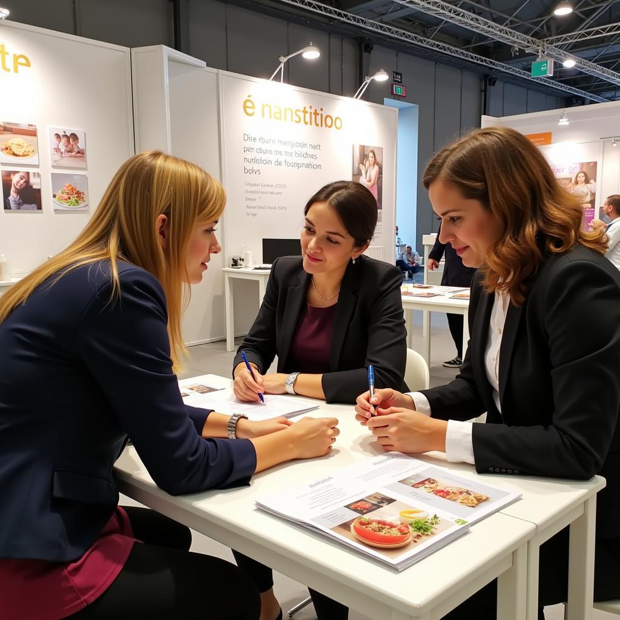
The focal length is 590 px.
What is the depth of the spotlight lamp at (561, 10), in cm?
794.9
